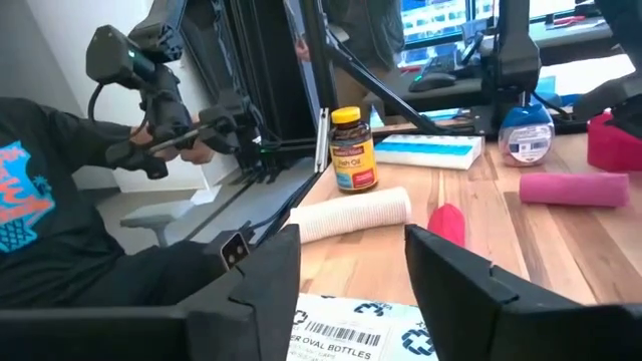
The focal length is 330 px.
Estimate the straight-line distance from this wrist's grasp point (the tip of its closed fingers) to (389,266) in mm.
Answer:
276

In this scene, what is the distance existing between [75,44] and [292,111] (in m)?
1.938

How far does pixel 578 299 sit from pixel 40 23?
3884mm

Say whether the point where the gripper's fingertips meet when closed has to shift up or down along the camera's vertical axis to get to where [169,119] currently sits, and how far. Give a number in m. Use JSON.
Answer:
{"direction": "up", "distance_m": 0.109}

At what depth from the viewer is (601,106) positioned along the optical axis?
28.6cm

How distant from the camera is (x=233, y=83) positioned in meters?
0.750

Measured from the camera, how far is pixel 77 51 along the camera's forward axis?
2780 mm

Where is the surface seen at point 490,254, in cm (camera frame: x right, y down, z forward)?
(17.8, 8.1, 35.3)

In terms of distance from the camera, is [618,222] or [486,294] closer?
[486,294]

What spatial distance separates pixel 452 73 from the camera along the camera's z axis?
0.920 m

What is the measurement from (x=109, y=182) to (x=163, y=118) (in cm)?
400.1

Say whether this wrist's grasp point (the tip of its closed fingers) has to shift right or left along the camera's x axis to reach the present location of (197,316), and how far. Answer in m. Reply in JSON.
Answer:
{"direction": "left", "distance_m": 0.026}

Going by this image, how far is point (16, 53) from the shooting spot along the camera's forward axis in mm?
2855

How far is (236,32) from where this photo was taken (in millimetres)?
2843

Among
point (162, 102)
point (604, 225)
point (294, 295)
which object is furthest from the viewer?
point (162, 102)

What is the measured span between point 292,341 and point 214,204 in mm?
2779

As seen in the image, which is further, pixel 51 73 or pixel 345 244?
pixel 51 73

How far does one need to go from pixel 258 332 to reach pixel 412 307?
0.225m

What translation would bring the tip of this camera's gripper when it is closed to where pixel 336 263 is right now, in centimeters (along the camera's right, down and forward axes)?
(0.1, 8.1, 28.1)

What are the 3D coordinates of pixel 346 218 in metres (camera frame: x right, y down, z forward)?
(0.025, 0.049, 0.425)

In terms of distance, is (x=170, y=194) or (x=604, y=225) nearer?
(x=604, y=225)

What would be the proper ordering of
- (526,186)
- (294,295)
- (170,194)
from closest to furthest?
(294,295), (526,186), (170,194)

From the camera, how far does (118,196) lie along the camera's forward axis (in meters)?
3.569

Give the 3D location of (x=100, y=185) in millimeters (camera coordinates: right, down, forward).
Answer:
(-2674, 51, 3786)

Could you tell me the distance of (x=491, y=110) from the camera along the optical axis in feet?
2.400

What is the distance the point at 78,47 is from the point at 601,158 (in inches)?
142.12

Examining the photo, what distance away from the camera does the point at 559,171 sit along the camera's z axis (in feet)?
1.585
